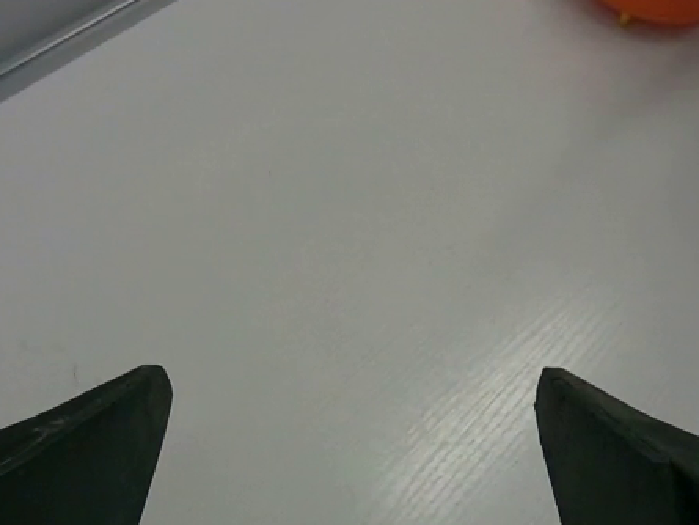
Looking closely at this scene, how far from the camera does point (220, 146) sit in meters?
0.444

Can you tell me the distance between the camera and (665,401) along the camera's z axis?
0.349 m

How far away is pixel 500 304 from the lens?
382 millimetres

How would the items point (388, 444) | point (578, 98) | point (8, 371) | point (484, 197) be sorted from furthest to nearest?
point (578, 98) → point (484, 197) → point (8, 371) → point (388, 444)

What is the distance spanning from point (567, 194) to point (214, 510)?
11.97 inches

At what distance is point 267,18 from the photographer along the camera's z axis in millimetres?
508

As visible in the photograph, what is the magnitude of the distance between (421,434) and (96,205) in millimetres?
263

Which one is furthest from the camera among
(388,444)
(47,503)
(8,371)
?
(8,371)

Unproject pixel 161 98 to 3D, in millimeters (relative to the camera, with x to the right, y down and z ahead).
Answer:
(-138, -120, 467)

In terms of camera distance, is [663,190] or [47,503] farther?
[663,190]

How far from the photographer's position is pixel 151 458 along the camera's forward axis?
5.54 inches

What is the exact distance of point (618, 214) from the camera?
1.358ft

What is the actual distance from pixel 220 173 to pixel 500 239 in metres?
0.196

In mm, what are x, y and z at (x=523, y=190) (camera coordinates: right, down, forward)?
(120, -49, 424)

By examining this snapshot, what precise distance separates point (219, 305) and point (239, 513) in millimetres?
126

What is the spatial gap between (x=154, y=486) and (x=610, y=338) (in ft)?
0.922

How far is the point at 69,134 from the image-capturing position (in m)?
0.452

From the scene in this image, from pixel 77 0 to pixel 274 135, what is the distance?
8.97 inches

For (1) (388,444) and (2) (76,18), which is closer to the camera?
(1) (388,444)

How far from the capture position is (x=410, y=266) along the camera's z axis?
0.396 metres

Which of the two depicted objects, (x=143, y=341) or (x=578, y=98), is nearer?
(x=143, y=341)

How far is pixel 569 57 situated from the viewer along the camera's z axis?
0.485 meters

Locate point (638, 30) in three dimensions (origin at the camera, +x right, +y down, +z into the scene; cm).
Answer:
(23.4, -18.7, 50.0)
